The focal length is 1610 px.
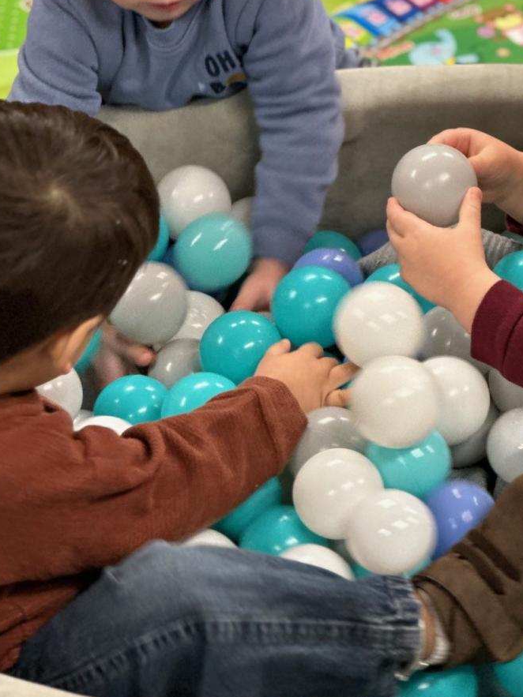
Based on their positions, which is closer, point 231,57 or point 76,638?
point 76,638

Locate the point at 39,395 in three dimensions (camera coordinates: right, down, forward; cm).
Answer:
(-14, 3, 105)

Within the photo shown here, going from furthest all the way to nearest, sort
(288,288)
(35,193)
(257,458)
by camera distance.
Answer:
(288,288), (257,458), (35,193)

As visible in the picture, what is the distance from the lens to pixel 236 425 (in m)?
1.16

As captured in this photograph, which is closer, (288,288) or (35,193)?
(35,193)

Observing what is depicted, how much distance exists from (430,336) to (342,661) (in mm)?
363

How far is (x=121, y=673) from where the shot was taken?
1.03m

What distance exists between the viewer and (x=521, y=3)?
6.69ft

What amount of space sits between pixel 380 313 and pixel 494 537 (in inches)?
8.2

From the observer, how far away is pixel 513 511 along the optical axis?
3.71 ft

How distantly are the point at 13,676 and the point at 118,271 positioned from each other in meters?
0.27

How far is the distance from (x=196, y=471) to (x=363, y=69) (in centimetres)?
58

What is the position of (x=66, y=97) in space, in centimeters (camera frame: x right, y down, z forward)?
(-17, -22, 143)

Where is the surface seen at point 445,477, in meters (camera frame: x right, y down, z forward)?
(0.14, 0.10, 1.26)

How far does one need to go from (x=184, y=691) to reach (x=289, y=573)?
0.10m

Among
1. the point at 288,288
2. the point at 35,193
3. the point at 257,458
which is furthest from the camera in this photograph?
the point at 288,288

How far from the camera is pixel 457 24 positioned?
6.61 ft

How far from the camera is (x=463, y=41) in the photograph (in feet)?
6.51

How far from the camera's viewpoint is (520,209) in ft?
4.73

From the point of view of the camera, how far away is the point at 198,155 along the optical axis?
157cm

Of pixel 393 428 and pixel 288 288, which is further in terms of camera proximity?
pixel 288 288

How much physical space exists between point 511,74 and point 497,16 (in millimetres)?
549

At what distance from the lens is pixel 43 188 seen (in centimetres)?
94
